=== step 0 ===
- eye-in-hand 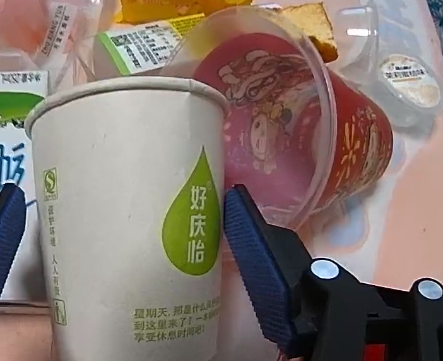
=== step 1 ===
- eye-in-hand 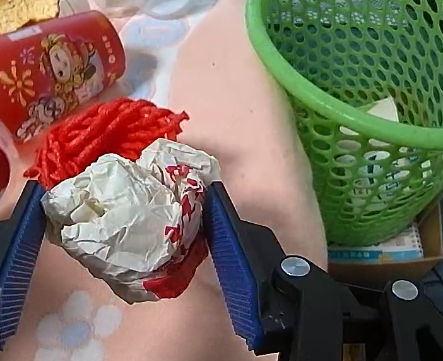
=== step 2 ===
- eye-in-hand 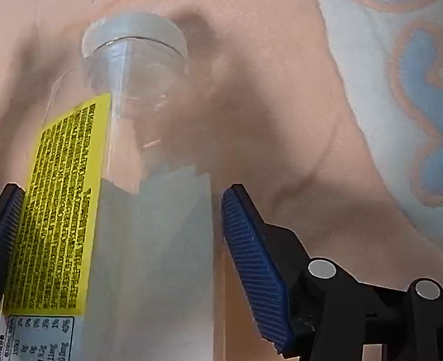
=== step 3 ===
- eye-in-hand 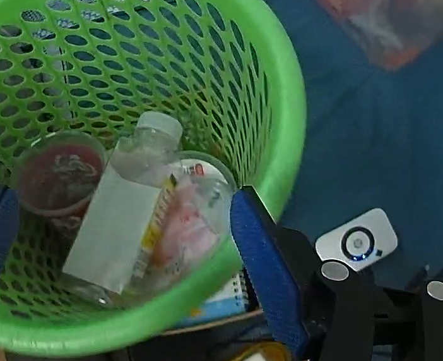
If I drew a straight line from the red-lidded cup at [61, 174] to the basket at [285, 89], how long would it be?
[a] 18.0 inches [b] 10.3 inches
[b] 10.3 inches
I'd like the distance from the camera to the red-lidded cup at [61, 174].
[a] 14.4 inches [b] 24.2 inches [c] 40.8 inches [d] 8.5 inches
[a] 14.4 inches
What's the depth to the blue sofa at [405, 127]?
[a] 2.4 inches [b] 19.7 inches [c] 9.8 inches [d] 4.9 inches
[b] 19.7 inches
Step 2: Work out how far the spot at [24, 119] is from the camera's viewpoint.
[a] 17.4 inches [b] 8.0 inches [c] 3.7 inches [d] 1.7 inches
[b] 8.0 inches
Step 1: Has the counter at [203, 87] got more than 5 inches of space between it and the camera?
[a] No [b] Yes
[b] Yes
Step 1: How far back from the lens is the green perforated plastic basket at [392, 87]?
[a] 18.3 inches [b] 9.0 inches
[a] 18.3 inches
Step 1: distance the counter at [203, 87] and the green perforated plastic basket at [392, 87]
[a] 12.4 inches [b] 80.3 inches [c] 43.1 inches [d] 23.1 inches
[a] 12.4 inches
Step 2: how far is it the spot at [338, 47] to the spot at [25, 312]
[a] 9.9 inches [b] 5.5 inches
[b] 5.5 inches
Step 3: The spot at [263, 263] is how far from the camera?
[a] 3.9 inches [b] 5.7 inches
[a] 3.9 inches
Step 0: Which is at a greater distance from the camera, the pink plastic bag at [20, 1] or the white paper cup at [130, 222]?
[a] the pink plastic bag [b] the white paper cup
[a] the pink plastic bag
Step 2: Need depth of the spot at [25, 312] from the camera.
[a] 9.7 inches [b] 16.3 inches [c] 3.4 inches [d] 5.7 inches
[c] 3.4 inches
